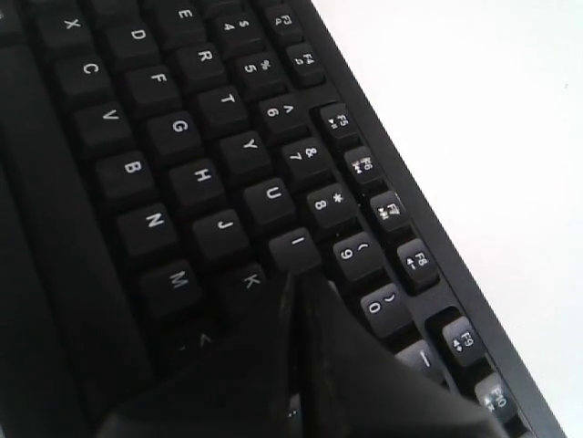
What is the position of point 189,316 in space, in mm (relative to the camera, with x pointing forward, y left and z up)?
(129, 29, -33)

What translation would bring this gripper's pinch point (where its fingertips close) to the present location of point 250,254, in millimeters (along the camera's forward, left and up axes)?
(20, 14, 17)

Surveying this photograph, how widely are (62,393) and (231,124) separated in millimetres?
93

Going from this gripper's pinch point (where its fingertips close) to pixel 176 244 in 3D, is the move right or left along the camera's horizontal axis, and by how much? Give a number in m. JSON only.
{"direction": "left", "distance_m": 0.036}

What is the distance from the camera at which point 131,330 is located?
123mm

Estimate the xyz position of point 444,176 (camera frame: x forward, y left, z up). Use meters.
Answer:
(0.204, -0.070, 0.011)

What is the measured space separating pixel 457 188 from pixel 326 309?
133mm

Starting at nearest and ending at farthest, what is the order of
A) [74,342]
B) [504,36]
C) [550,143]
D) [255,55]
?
[74,342] < [255,55] < [550,143] < [504,36]

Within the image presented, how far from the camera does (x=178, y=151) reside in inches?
5.74

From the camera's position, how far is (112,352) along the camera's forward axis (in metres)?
0.120

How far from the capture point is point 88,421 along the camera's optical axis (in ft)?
0.375

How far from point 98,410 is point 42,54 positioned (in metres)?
0.111

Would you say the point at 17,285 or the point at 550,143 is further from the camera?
the point at 550,143

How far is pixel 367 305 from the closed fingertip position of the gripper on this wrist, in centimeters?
3.1

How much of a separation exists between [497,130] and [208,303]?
16.8cm

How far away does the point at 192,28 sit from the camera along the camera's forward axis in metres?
0.165

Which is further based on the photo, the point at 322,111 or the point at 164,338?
the point at 322,111

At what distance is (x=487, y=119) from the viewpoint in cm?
22.3

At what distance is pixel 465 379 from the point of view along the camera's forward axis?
142mm

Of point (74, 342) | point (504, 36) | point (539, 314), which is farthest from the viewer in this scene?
point (504, 36)

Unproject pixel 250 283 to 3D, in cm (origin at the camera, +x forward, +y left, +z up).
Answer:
(13.5, 1.2, -2.5)

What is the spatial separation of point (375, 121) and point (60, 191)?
0.368 feet

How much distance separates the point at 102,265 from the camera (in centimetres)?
12.8

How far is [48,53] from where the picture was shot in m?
0.148

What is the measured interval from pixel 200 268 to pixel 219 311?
0.014 meters

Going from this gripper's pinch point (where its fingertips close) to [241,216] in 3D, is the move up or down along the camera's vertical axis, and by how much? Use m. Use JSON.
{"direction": "up", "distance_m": 0.028}

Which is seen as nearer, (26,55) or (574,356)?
(26,55)
